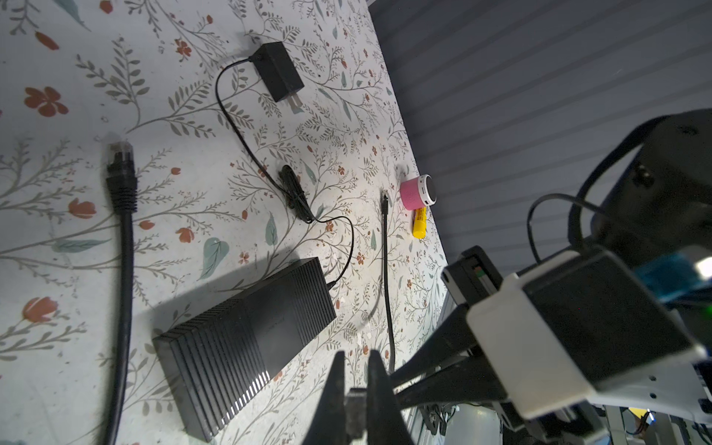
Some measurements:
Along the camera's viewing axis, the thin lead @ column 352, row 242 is 36 centimeters out.
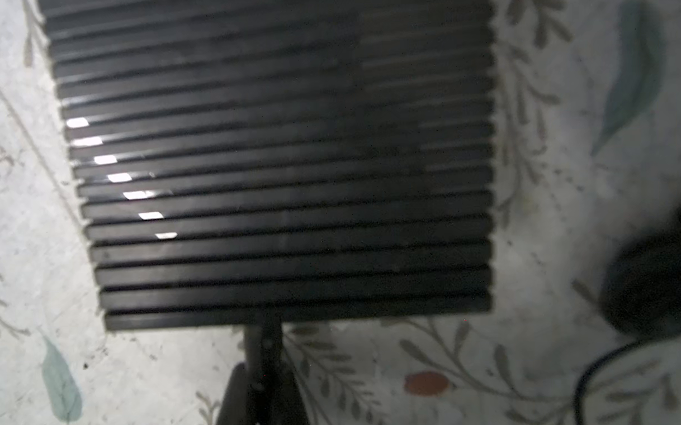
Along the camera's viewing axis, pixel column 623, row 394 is 11 centimeters out.
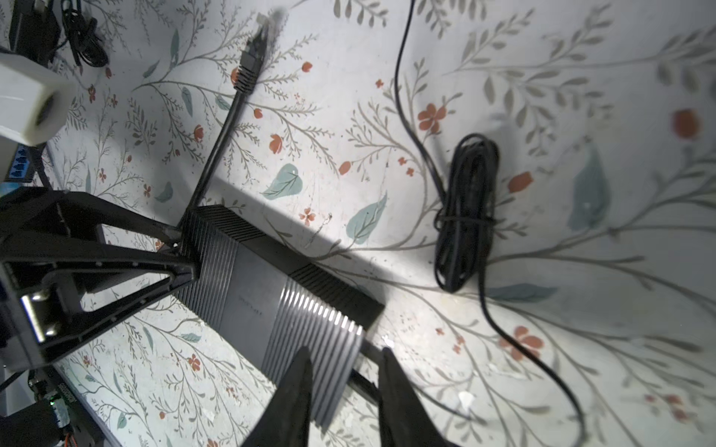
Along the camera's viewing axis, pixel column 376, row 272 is 14 centimeters out.
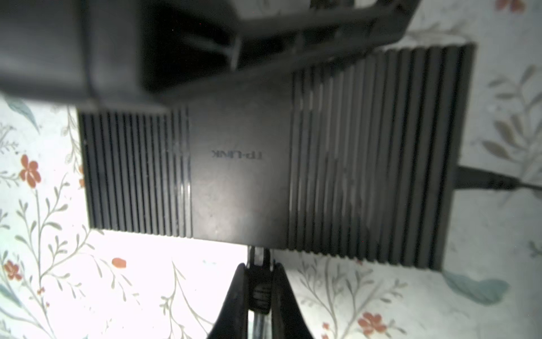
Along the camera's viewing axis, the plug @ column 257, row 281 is 8 centimeters out.
